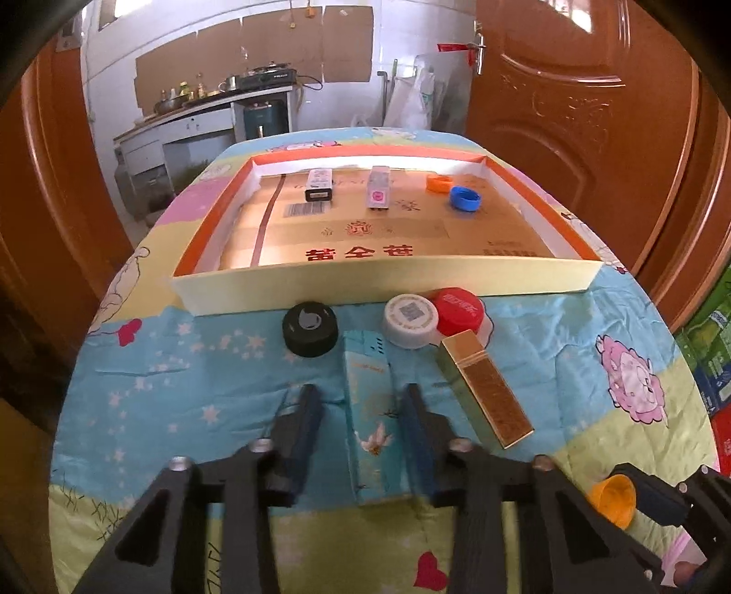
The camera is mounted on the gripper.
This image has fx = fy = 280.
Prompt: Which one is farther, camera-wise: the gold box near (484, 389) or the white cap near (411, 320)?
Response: The white cap, I'd say.

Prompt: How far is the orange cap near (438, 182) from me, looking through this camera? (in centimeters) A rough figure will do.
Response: Around 26 centimeters.

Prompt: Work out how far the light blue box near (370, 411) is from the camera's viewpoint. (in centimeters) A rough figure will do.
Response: 11 centimeters or so.

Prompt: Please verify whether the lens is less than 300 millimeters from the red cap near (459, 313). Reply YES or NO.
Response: YES

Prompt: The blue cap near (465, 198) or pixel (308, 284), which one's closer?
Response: pixel (308, 284)

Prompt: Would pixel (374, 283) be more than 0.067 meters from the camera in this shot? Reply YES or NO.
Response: YES

